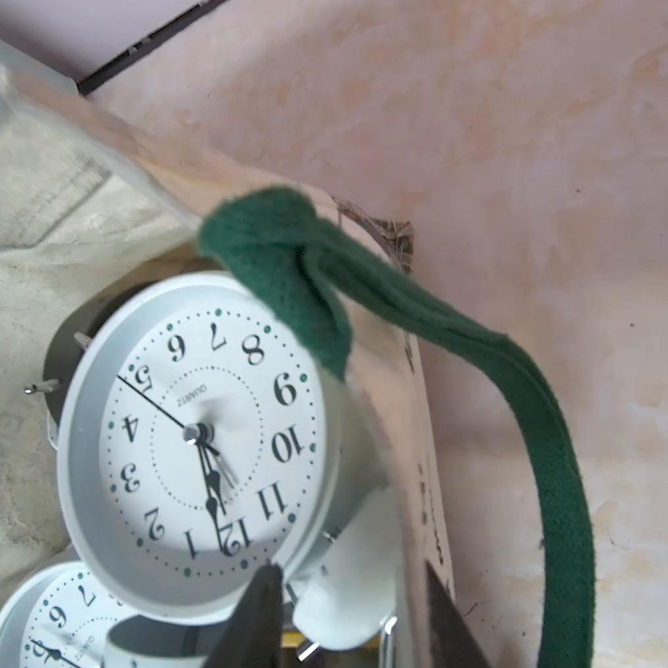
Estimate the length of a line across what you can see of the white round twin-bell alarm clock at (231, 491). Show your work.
Physical size ≈ 10.8 cm
Edge pixels: (87, 348), (317, 577)
Size in pixels = √((317 − 87)² + (577 − 348)²) = 325 px
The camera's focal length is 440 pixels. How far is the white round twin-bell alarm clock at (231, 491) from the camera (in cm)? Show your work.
Depth = focal length × physical size / size in pixels = 440 × 10.8 / 325 = 14.6 cm
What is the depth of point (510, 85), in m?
0.280
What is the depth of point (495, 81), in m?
0.286
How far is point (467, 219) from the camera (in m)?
0.286
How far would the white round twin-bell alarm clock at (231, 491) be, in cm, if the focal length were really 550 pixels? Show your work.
Depth = focal length × physical size / size in pixels = 550 × 10.8 / 325 = 18.3 cm
